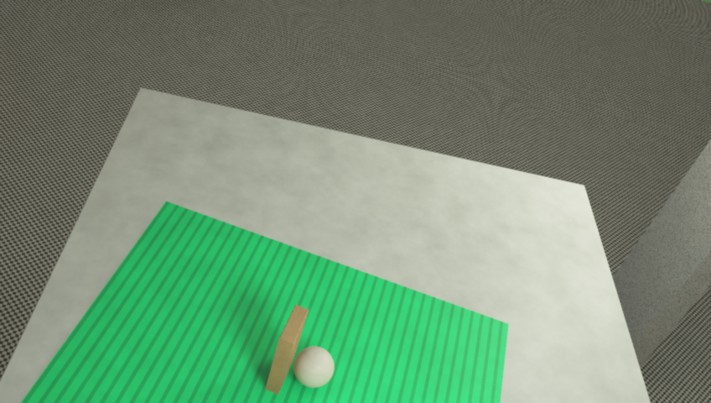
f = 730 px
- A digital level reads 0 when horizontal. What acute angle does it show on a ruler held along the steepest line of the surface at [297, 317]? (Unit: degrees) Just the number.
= 0
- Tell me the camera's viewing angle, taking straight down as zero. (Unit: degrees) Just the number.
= 49
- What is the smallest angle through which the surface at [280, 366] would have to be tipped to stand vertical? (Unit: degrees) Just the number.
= 0
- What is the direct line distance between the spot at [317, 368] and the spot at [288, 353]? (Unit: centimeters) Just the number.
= 7
